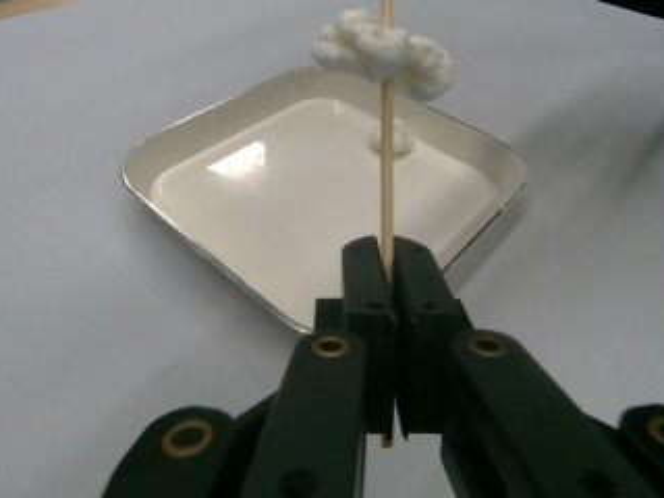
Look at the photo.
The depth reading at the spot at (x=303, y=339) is 0.075 metres.
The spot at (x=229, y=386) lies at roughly 0.154 metres from the camera.
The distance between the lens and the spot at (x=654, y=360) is 0.169 metres.
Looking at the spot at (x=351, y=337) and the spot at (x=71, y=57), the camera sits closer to the spot at (x=351, y=337).
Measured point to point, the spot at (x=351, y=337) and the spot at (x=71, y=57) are 0.325 metres apart.
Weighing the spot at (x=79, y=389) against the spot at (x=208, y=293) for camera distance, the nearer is the spot at (x=79, y=389).
